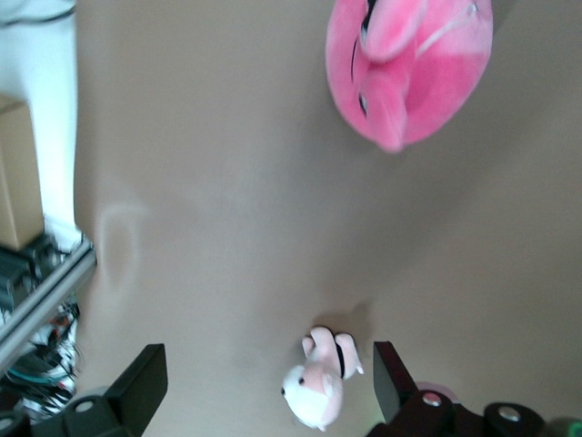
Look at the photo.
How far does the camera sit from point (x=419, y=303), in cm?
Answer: ~64.9 centimetres
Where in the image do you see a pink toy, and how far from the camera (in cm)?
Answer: (x=409, y=68), 28.0 centimetres
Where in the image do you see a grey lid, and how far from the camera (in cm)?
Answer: I don't see any grey lid in this image.
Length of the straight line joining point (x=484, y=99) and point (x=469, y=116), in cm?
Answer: ~2.5 centimetres
